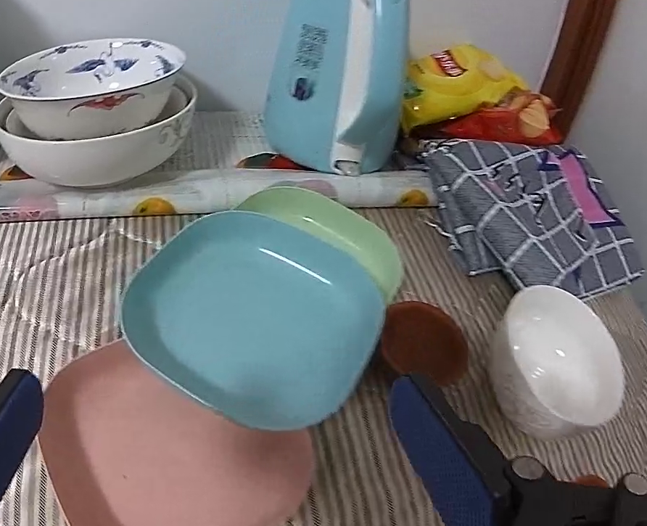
depth to the green plate seen at (327,223): 39 cm.
closest between the point at (96,115) and the blue kettle seen at (333,71): The point at (96,115).
camera-to-blue plate seen at (252,319) distance: 28 cm.
the rolled printed sheet seen at (138,199) distance from viewpoint: 35 cm.
the point at (133,495) depth (from camera): 21 cm.
the pink plate seen at (165,478) depth (from camera): 22 cm.
shallower of the checked cloth seen at (536,212) and the point at (46,249): The point at (46,249).
the point at (257,169) depth from viewpoint: 43 cm.
